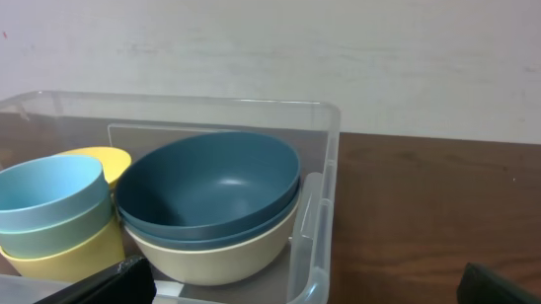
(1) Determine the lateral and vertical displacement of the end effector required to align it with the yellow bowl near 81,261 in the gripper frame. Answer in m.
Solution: 0.158 m to the left / 0.083 m down
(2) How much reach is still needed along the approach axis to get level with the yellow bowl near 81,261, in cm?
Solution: approx. 10.6 cm
